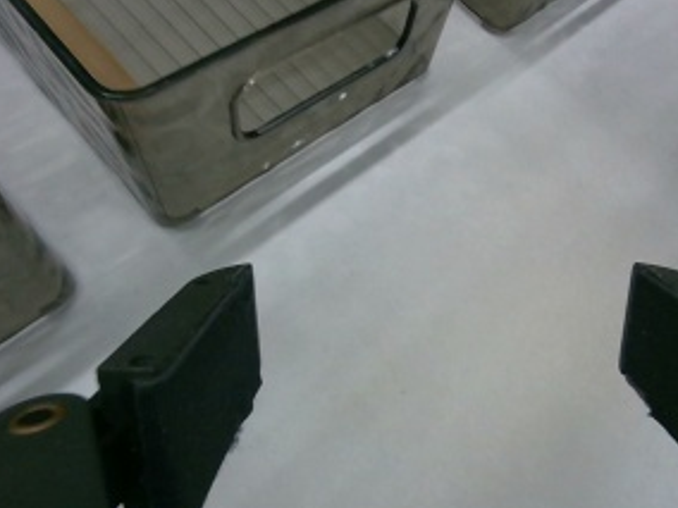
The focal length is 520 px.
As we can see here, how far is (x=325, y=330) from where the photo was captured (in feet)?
0.645

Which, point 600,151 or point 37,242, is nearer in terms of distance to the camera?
point 37,242

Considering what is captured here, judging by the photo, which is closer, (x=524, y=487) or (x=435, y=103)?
(x=524, y=487)

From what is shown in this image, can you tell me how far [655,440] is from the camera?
0.623ft

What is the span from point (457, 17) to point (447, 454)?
0.221m

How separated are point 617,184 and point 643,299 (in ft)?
0.586

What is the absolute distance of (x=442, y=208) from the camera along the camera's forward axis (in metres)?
0.224

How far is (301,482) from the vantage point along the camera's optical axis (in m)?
0.174

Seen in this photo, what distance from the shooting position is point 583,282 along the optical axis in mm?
216

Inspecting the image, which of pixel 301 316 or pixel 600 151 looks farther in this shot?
pixel 600 151

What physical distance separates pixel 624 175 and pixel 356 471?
0.618ft

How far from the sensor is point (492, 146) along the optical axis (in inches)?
9.47

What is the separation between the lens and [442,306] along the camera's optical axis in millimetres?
205

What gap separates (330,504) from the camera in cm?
17.2

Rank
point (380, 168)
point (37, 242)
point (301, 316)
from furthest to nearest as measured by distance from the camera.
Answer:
point (380, 168), point (301, 316), point (37, 242)

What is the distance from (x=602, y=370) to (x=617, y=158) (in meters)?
0.112

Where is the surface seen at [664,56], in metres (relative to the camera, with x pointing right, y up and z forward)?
(0.190, 0.116, 0.282)

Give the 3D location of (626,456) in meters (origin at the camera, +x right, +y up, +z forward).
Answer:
(0.111, -0.078, 0.186)

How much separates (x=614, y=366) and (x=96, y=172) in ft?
0.727

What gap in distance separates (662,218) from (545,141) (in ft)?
0.223

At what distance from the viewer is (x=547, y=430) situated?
188 millimetres

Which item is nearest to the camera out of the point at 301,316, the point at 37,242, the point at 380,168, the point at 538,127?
the point at 37,242

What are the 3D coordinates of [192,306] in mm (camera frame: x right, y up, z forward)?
(-23, -8, 85)
